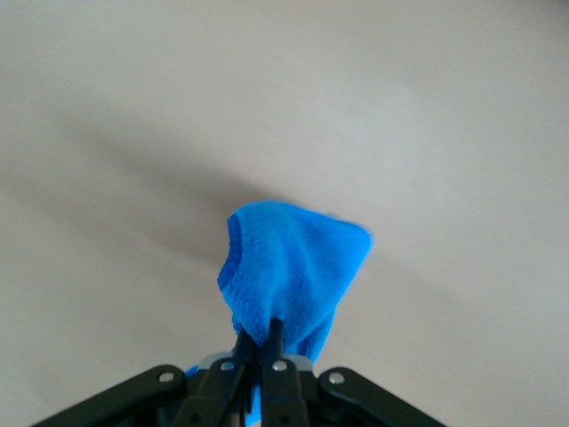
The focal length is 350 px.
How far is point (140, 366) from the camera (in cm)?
50.4
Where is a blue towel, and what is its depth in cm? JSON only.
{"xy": [295, 258], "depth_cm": 16.7}
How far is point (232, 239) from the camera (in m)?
0.171
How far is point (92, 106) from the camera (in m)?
0.451
